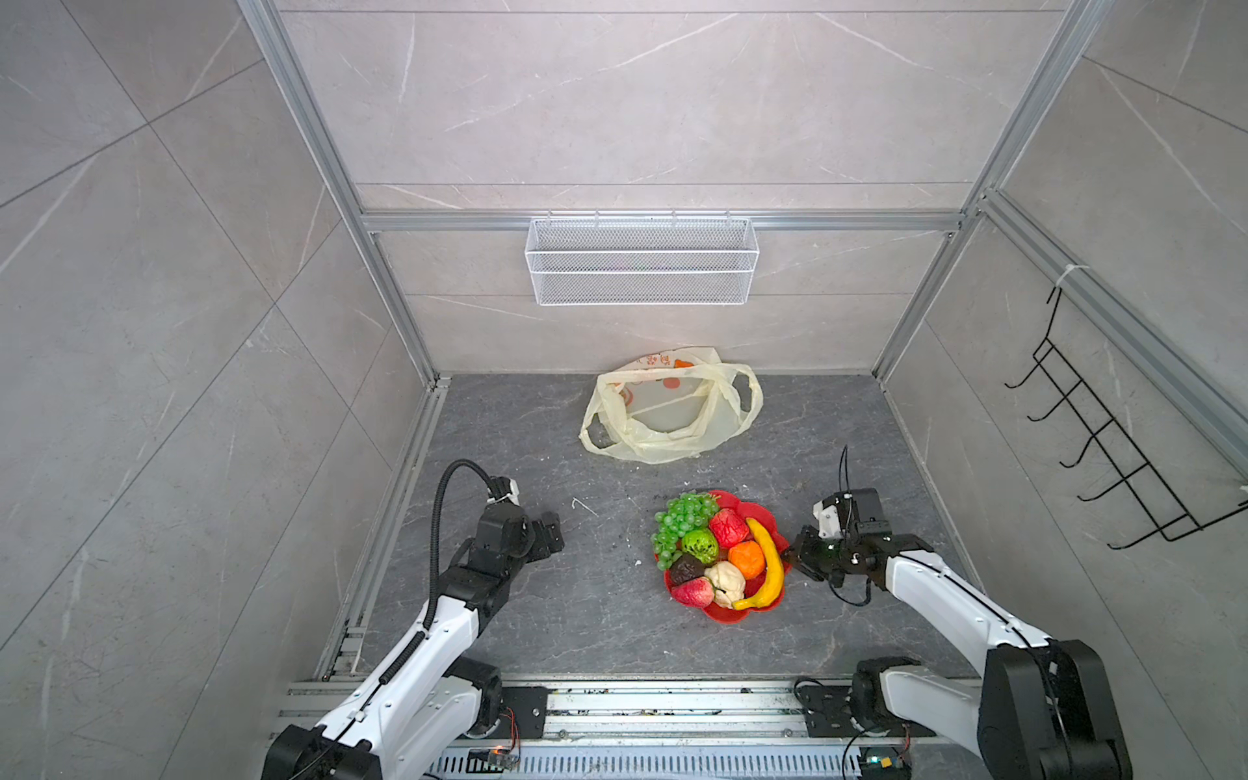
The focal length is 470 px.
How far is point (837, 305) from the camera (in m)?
1.101
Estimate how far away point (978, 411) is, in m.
0.944
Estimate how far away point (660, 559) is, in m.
0.854
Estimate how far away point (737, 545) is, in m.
0.884
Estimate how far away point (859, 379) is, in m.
1.237
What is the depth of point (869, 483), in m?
1.030
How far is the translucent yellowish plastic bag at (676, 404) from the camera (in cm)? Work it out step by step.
Endpoints: (591, 404), (760, 404)
Real size ≈ 37.7 cm
Size in the image = 760 - 591 = 169 px
Depth = focal length · real size / size in the image = 470 · 37.7 / 169 = 104.8 cm
